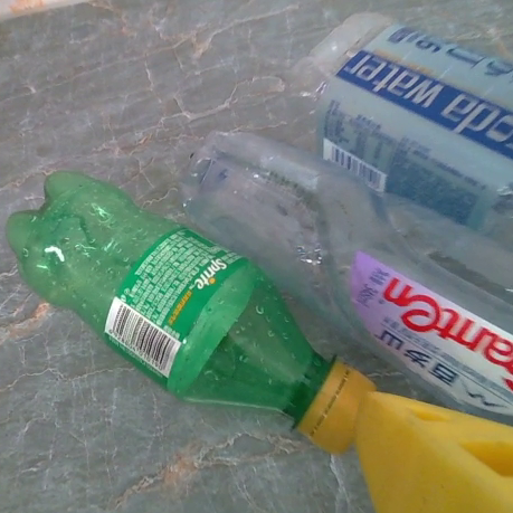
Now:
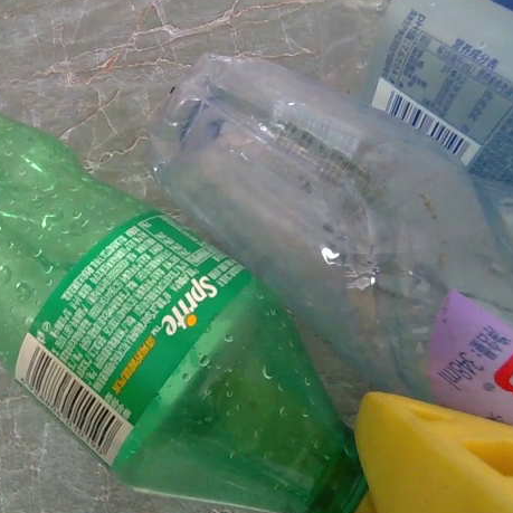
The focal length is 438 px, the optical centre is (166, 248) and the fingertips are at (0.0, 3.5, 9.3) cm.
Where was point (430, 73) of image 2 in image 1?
[349, 134]
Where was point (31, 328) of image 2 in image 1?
[117, 293]
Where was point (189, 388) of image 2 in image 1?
[213, 317]
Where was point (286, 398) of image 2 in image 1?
[272, 326]
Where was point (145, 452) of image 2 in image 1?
[189, 360]
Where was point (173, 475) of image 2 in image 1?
[209, 383]
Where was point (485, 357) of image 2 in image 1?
[377, 284]
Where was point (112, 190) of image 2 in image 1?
[158, 216]
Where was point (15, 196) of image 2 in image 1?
[100, 222]
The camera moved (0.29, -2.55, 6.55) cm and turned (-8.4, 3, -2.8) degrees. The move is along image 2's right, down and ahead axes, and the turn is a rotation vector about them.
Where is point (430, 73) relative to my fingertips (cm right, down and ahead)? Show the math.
Same point in image 1: (349, 134)
Lens distortion: small
With the camera's turn undone = (349, 134) rotated by (8.4, -3, 2.8) degrees = (338, 74)
Parallax in x = 338 - 430 = -92 px
Pixels from centre = 338 - 166 = 172 px
Depth = (focal length * move right - pixels from centre * move ahead) / parallax = (438 * 0.29 - 172 * 6.55) / (-92) = (127.02 - 1126.6) / (-92) = -999.58 / (-92) = 10.9 cm
Right of the camera = (x - centre x) * depth / focal length = (430 - 166) * 10.9 / 438 = 6.6 cm
Down from the camera = (y - centre y) * depth / focal length = (73 - 248) * 10.9 / 438 = -4.4 cm
From the fingertips = (right, down, depth) - fingertips = (6.6, -4.4, 10.9) - (0.0, 3.5, 9.3) = (6.6, -7.9, 1.6) cm
Would the fingertips close on that exact spot? no
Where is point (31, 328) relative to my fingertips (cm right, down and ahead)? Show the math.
Same point in image 1: (117, 293)
Lens distortion: small
With the camera's turn undone = (117, 293) rotated by (8.4, -3, 2.8) degrees = (93, 226)
Parallax in y = 226 - 328 = -102 px
Pixels from centre = 226 - 248 = -22 px
Depth = (focal length * move down - pixels from centre * move ahead) / parallax = (438 * (-2.55) - (-22) * 6.55) / (-102) = (-1116.9 - (-144.1)) / (-102) = -972.8 / (-102) = 9.5 cm
Right of the camera = (x - centre x) * depth / focal length = (31 - 166) * 9.5 / 438 = -2.9 cm
Down from the camera = (y - centre y) * depth / focal length = (328 - 248) * 9.5 / 438 = 1.7 cm
From the fingertips = (right, down, depth) - fingertips = (-2.9, 1.7, 9.5) - (0.0, 3.5, 9.3) = (-2.9, -1.8, 0.2) cm
Would the fingertips close on that exact spot? maybe
